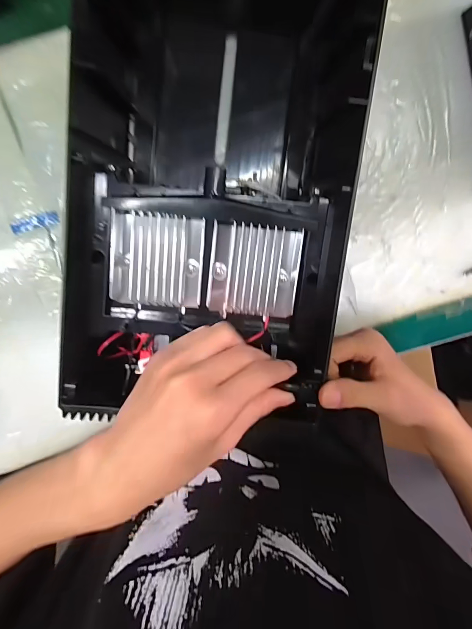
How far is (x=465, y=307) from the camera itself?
0.390m

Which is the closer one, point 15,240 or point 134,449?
point 134,449

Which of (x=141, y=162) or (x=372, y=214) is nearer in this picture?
(x=141, y=162)

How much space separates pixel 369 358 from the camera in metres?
0.280

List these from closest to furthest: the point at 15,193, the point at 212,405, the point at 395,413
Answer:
the point at 212,405 < the point at 395,413 < the point at 15,193

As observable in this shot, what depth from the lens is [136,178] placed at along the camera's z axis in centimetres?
31.0

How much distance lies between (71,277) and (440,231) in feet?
1.213

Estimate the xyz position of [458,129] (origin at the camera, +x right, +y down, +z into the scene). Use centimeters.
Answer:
(23.5, -19.7, 31.5)

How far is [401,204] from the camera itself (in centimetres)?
34.0

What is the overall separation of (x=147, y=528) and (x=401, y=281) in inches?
13.07

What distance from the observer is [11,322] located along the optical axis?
37.1 cm

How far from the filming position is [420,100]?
0.304 metres

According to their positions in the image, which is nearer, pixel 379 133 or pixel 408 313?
pixel 379 133

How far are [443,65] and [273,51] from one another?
0.174 m

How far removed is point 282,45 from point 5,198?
32.2 centimetres

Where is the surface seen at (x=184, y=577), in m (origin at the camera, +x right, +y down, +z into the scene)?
(-0.034, 0.167, 0.253)

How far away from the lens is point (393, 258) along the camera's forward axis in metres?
0.361

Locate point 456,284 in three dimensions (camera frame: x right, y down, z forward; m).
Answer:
(0.250, -0.040, 0.372)

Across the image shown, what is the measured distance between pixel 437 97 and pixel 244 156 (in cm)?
20.9

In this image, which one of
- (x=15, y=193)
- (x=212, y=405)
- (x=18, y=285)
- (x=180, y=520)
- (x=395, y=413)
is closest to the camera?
(x=212, y=405)

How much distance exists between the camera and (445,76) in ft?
0.967

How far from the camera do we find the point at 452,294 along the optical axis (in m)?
0.377

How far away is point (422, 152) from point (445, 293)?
0.529 ft
